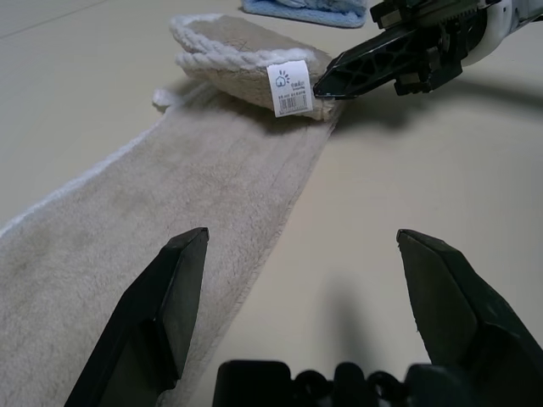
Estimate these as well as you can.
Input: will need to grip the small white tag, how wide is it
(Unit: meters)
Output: 0.028 meters.
